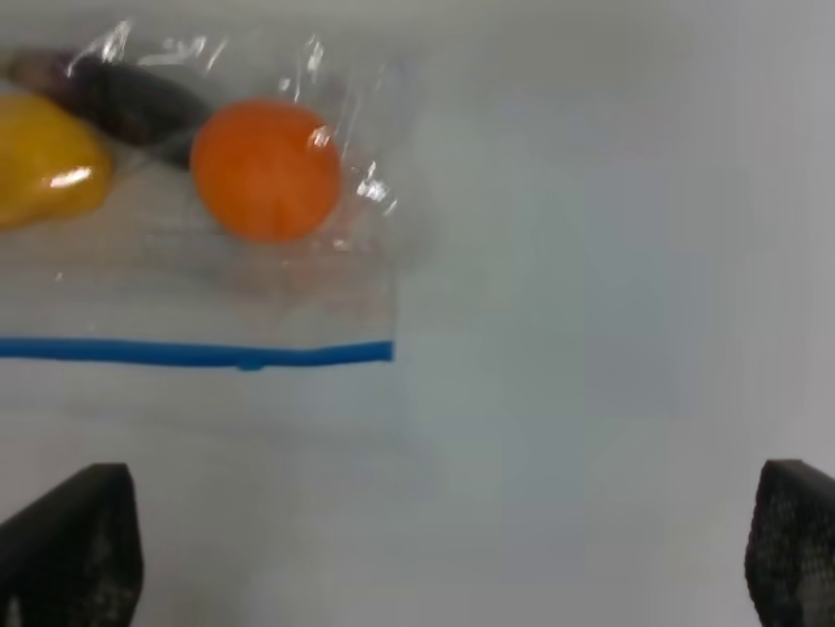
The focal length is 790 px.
Input: Set the gripper width for the orange: how wide is it?
Output: ~0.08 m
